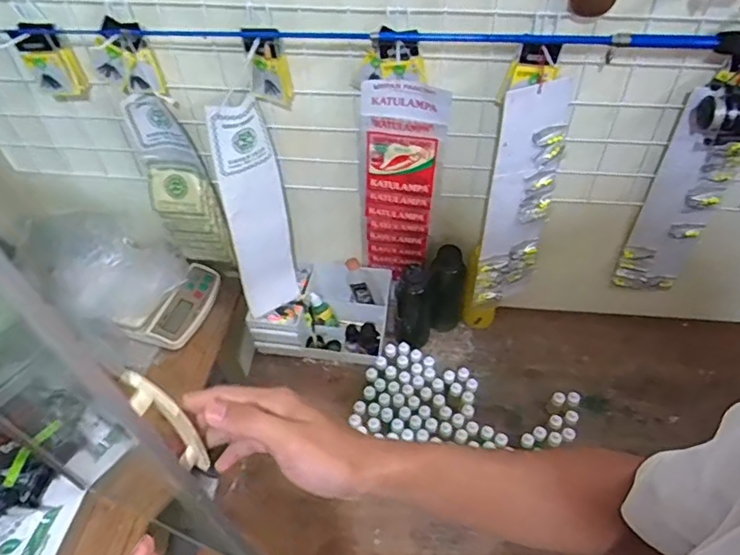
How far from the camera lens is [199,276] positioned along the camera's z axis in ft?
3.28

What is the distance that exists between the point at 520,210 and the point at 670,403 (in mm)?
417

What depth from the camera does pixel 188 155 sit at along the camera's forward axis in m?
0.85

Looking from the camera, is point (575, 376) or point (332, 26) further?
point (575, 376)

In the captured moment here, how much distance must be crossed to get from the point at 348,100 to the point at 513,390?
1.787 ft

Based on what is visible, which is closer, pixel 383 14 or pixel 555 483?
pixel 555 483

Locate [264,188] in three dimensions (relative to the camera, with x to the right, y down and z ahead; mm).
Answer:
(-150, -128, 825)

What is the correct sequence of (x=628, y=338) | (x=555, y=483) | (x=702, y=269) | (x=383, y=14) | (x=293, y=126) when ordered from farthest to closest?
(x=628, y=338), (x=702, y=269), (x=293, y=126), (x=383, y=14), (x=555, y=483)

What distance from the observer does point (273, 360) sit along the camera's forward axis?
1034 millimetres

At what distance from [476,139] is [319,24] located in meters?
0.26

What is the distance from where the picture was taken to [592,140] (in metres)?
0.76

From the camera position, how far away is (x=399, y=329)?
1.01m

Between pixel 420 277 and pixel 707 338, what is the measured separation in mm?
520

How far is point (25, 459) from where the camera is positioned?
0.74m

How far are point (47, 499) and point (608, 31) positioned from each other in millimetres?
897

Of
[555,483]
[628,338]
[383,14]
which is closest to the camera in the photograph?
[555,483]

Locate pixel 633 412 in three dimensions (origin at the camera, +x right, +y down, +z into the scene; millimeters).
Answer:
(424, 216, 928)

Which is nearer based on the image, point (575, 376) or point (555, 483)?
point (555, 483)

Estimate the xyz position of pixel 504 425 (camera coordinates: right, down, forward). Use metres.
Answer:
(0.214, 0.236, 0.928)

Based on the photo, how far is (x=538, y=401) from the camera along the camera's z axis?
95.8 cm

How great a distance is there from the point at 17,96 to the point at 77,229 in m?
0.24

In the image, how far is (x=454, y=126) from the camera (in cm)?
76.9

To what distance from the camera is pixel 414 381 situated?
94.6 cm
